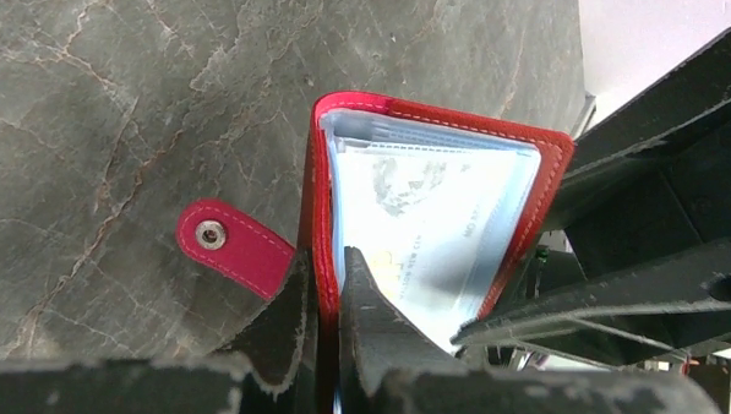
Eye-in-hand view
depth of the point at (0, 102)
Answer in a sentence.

From the lens, the point at (0, 102) is about 12.3 centimetres away.

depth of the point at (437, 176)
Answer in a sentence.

From the lens, the point at (437, 176) is about 15.4 centimetres away.

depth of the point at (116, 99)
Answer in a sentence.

From the lens, the point at (116, 99) is about 14.9 centimetres away.

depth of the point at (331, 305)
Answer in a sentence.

From the lens, the point at (331, 305) is about 10.0 centimetres away.

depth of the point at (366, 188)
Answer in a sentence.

From the lens, the point at (366, 188) is about 15.6 centimetres away.

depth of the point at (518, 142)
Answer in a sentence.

From the lens, the point at (518, 142) is about 14.6 centimetres away.

